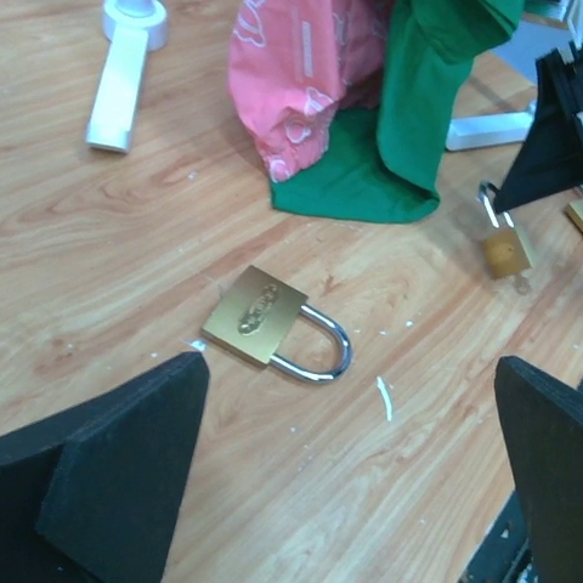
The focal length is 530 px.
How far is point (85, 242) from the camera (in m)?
0.371
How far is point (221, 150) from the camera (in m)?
0.465
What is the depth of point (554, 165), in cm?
40.6
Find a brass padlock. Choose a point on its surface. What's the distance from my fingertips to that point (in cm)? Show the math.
Where the fingertips would meet: pixel (345, 362), depth ≈ 14.9 cm
Brass padlock: pixel (258, 310), depth ≈ 37.0 cm
Ahead = object depth - fingertip depth = 37.0 - 14.9 = 22.1 cm
Right of the fingertips ≈ -6.3 cm
Down from the fingertips ≈ -0.9 cm
Distance = √(ahead² + right² + down²) = √(22.1² + (-6.3)² + (-0.9)²) = 23.0 cm
